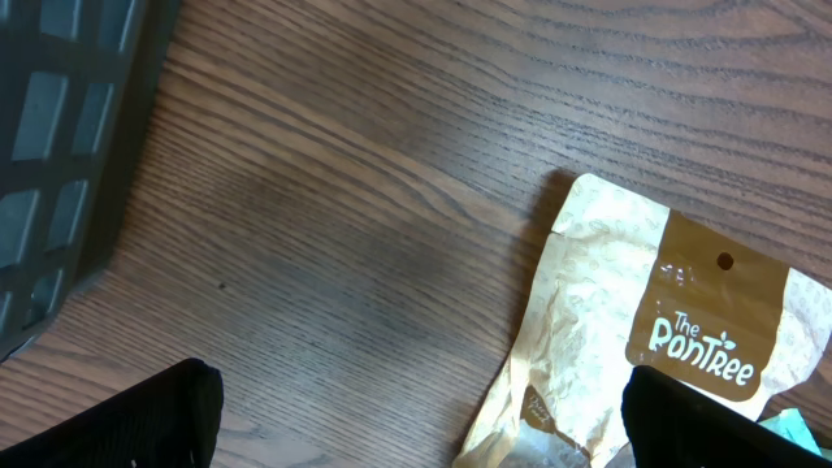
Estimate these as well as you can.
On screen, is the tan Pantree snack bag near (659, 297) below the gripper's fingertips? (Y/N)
N
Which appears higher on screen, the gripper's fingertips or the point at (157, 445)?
the gripper's fingertips
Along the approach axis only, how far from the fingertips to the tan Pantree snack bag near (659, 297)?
~7.4 cm
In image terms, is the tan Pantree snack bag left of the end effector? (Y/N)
N
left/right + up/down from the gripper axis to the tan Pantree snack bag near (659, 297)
right by 10.0 cm, then down by 2.7 cm
